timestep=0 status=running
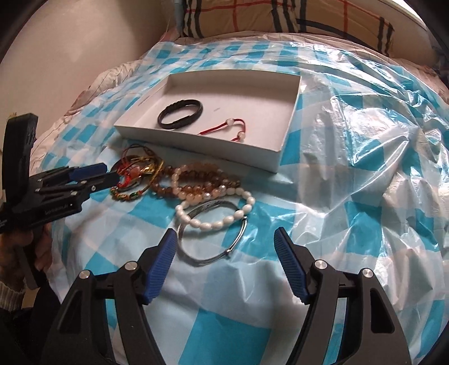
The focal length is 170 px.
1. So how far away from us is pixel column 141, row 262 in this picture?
7.3 centimeters
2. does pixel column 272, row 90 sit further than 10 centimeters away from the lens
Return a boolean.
true
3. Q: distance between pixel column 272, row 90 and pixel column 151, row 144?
22.3 centimeters
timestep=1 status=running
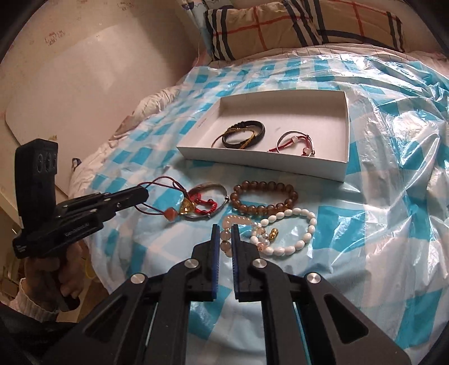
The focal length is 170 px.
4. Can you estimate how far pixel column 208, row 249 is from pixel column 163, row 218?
15.5 centimeters
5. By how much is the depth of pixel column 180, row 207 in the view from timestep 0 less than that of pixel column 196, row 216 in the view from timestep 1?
5.1 centimeters
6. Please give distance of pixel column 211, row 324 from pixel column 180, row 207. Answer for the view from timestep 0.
11.2 centimeters
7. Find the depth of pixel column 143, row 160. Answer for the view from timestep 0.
22.0 centimeters
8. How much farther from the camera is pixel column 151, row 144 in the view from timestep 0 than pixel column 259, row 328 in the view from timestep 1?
14.5 centimeters
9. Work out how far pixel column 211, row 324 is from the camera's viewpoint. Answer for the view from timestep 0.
9.3 centimeters
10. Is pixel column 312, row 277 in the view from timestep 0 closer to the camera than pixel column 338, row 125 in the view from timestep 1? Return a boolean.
true
